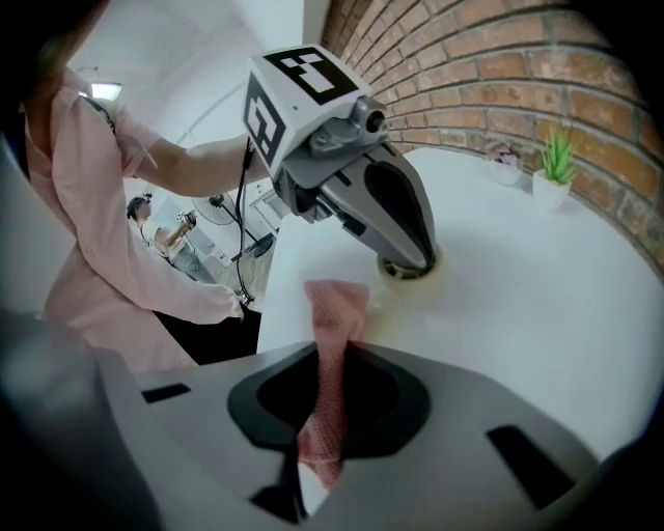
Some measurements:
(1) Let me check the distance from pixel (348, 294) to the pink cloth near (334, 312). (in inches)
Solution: about 0.8 inches
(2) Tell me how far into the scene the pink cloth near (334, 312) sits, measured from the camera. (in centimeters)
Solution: about 11.8 centimeters
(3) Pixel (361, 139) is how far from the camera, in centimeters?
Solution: about 10.0 centimeters
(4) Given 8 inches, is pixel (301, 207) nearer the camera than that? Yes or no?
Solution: yes
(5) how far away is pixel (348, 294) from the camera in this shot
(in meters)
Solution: about 0.126 meters
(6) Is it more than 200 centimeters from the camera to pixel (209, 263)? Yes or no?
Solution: yes
